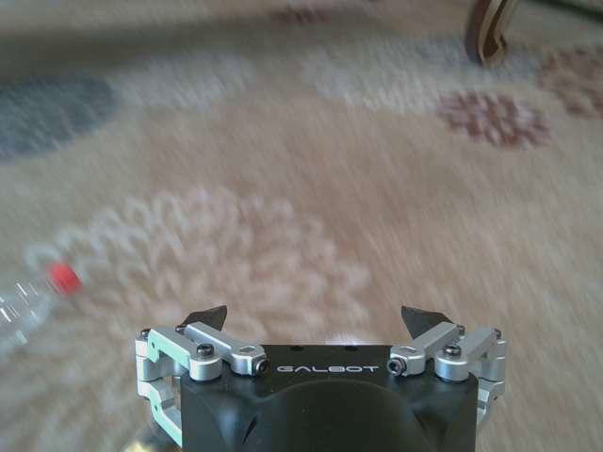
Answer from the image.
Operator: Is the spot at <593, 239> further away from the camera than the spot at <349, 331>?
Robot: Yes
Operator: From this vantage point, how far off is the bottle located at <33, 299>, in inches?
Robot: Approx. 16.3 inches
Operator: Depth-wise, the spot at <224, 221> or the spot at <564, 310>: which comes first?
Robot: The spot at <564, 310>
